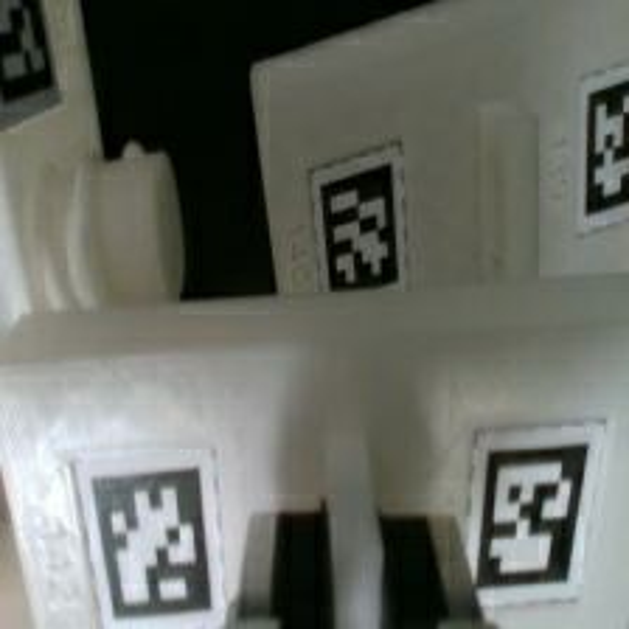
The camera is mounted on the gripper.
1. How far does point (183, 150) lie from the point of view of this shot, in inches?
5.1
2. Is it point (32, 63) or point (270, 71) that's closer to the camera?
point (32, 63)
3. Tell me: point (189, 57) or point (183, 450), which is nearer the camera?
point (183, 450)
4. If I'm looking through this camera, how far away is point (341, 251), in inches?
5.0
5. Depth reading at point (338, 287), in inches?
5.0
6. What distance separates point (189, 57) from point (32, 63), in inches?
1.6
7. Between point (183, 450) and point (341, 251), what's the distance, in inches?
2.5
